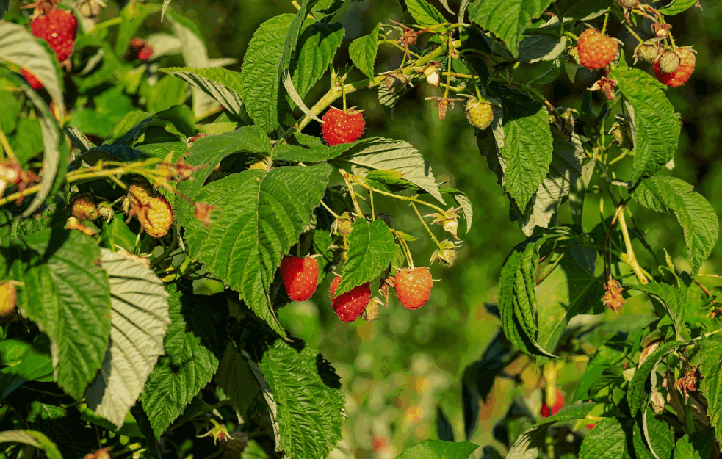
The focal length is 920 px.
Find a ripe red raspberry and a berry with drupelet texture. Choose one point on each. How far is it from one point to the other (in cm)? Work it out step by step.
Ripe red raspberry: at (57, 31), depth ≈ 49.1 cm
Berry with drupelet texture: at (300, 277), depth ≈ 40.2 cm
Difference across the image ≈ 18.5 cm
Depth difference = 49.1 − 40.2 = 8.9 cm
Total distance = √(difference across the image² + depth difference²) = √(18.5² + 8.9²) = 20.5 cm
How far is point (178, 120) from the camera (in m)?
0.453
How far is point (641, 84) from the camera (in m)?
0.423
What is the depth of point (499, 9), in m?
0.367
